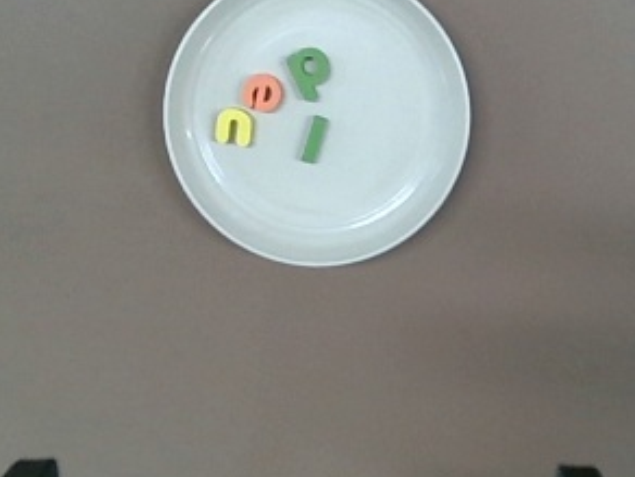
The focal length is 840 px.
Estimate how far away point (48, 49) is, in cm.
55.7
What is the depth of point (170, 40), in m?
0.56
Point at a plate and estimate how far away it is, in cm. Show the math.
Pixel: (338, 162)
Edges: (164, 114), (468, 114)
Size in the image = 468 − 164 = 304 px
Real size ≈ 19.7 cm
Distance = focal length × real size ÷ size in the image = 840 × 19.7 ÷ 304 = 54.4 cm
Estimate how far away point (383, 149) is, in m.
0.57
